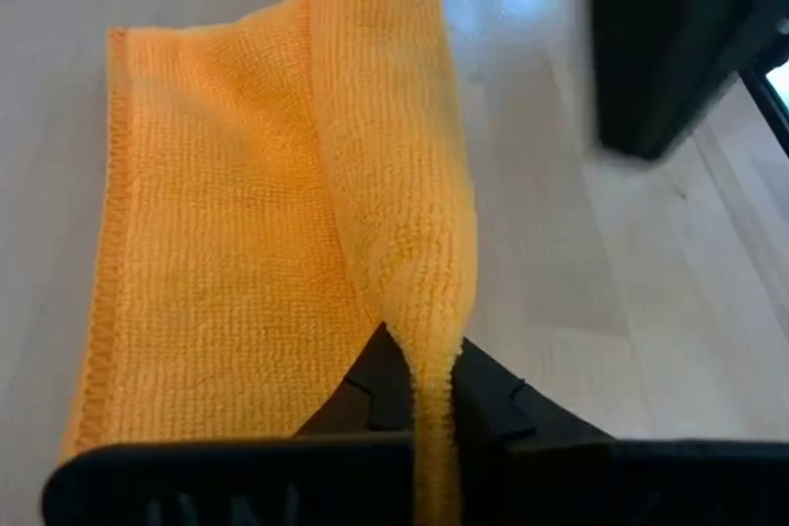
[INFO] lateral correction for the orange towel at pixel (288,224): left
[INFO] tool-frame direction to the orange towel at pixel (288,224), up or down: up
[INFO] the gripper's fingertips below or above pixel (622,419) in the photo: above
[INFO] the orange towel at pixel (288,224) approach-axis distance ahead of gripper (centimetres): 3.5
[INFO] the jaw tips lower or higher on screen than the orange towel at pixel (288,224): lower
